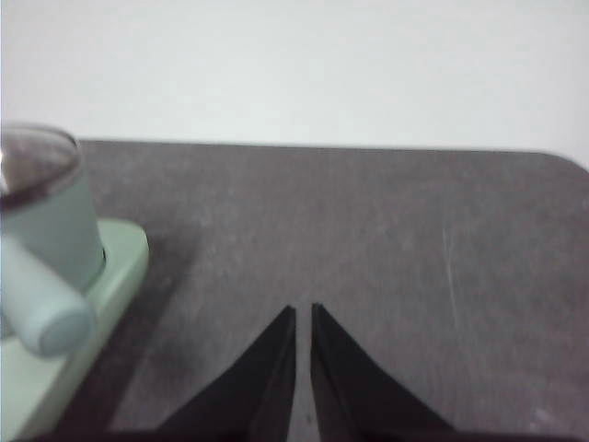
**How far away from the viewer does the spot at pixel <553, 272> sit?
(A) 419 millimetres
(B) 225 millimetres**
A

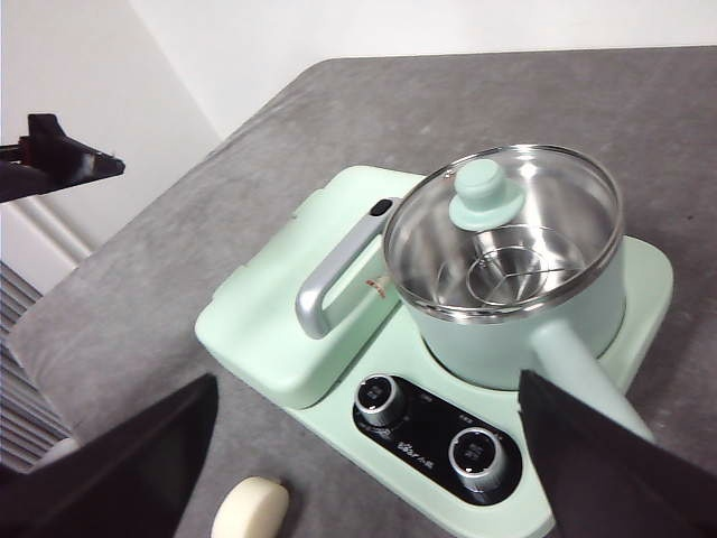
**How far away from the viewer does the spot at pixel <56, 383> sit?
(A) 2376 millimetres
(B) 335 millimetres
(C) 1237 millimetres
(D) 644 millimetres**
D

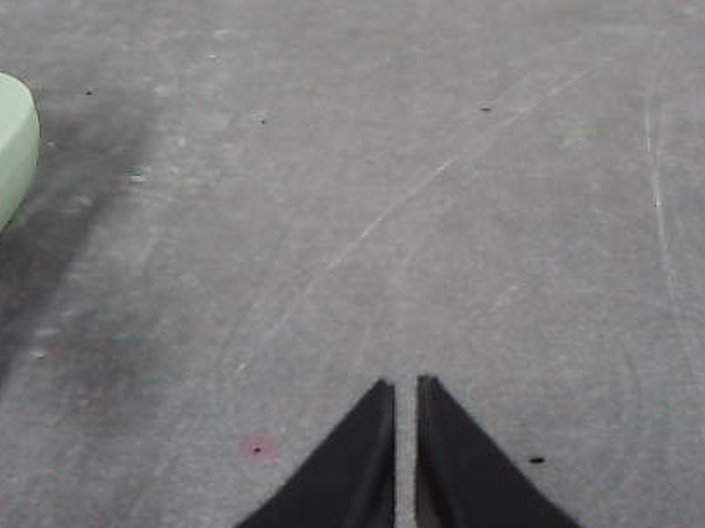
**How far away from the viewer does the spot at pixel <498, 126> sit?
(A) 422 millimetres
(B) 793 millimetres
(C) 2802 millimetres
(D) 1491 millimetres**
A

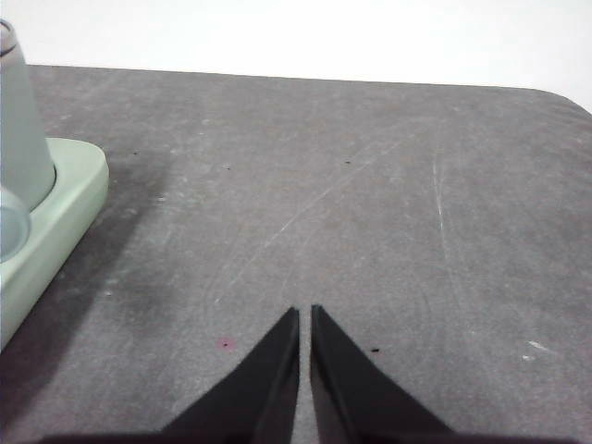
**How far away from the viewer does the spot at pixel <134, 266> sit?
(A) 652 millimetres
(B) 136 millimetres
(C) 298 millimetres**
C

